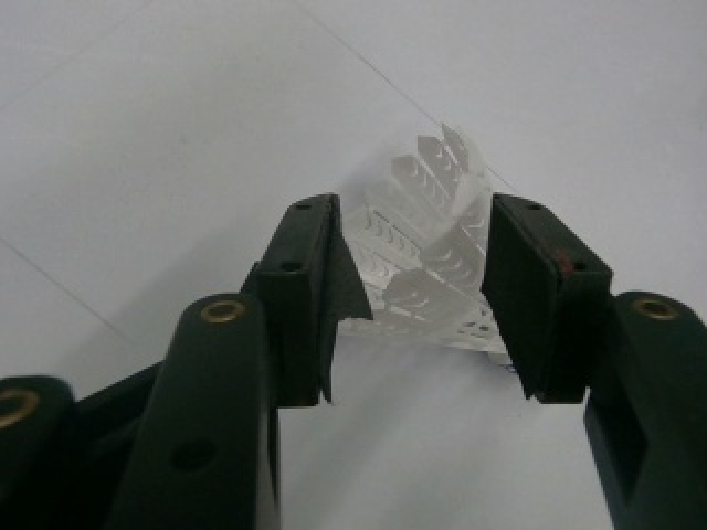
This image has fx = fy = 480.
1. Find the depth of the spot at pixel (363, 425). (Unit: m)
0.143
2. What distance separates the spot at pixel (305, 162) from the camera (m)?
0.159
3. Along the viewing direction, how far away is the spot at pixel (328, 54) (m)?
0.171
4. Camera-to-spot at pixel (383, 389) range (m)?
0.146
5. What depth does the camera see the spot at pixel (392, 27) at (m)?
0.179
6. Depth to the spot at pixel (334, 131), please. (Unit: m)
0.164
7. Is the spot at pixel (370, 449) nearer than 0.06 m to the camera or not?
No.
